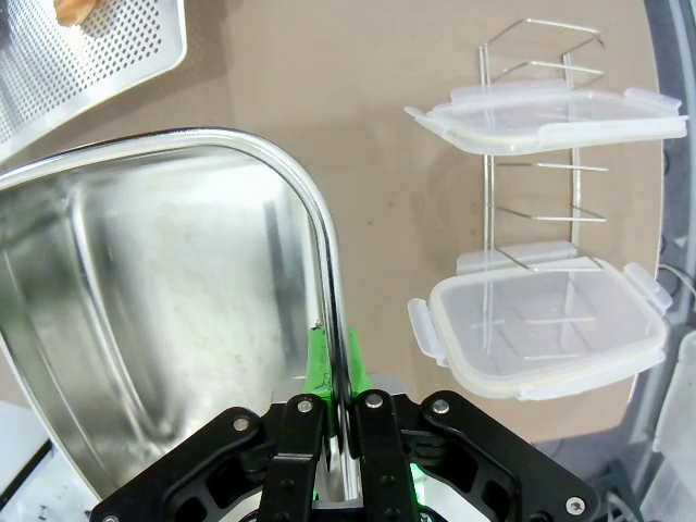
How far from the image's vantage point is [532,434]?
419 mm

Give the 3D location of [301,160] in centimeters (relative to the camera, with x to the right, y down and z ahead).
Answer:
(-4.3, -10.2, 36.1)

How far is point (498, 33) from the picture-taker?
30.8 cm

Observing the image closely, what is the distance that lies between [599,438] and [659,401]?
32.6 centimetres

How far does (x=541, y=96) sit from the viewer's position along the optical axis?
1.025ft

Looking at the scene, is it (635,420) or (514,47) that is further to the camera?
(635,420)

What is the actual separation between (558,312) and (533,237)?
0.089 m

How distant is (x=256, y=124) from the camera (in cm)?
35.6

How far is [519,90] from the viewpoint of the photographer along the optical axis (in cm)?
31.7

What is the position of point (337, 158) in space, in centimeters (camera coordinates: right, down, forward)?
(-1.0, -10.3, 35.8)

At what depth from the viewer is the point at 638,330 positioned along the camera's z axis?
25.0cm

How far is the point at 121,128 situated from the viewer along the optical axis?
0.371 metres

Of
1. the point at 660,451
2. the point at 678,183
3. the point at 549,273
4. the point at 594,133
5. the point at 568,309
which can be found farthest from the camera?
the point at 660,451

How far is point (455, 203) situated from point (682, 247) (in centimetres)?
144.8

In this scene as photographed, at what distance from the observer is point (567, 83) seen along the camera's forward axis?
311mm

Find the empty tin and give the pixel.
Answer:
[141,305]

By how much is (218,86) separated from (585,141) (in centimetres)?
32.7

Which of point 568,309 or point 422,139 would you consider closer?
point 568,309
